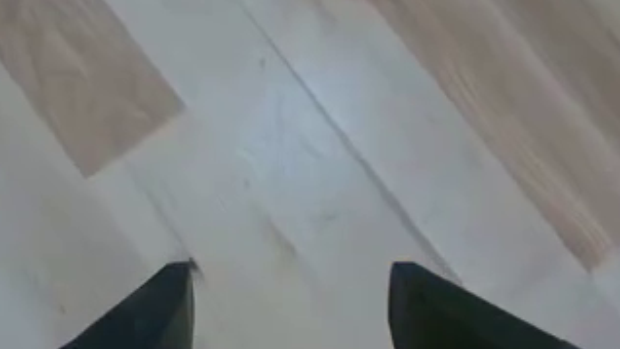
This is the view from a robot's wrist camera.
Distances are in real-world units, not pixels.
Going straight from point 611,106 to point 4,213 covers 24.6 cm.
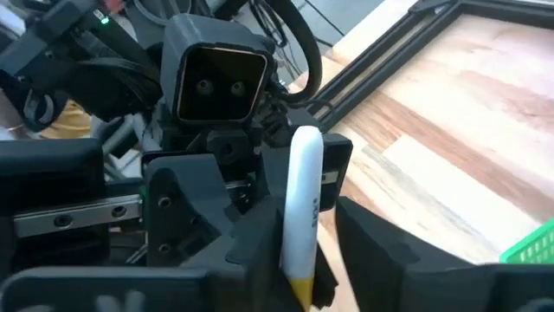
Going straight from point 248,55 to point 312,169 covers 7.3 cm.
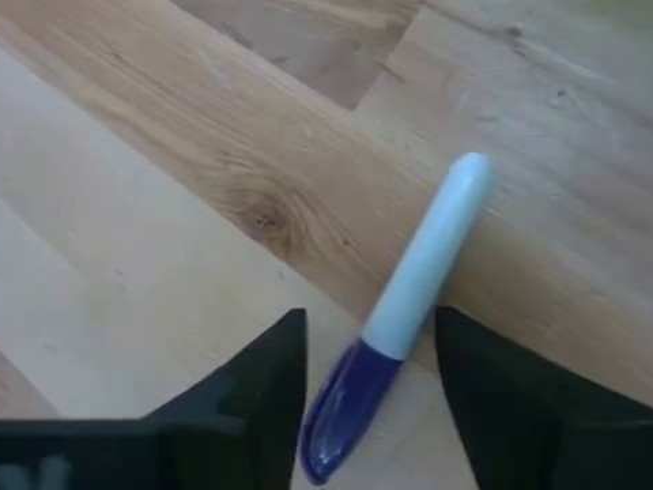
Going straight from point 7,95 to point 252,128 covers 7.5 cm.
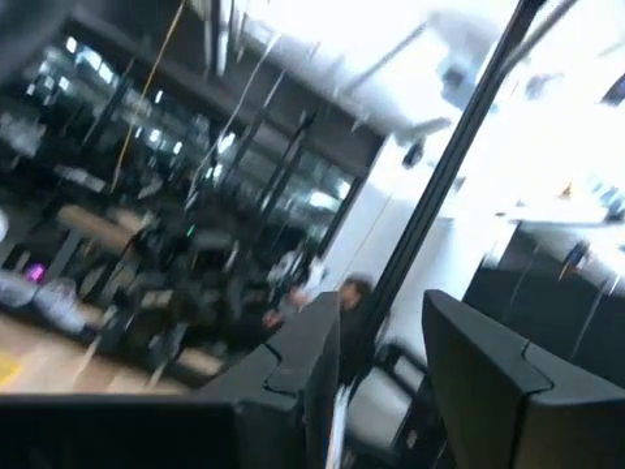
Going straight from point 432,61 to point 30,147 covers 355.2 cm.
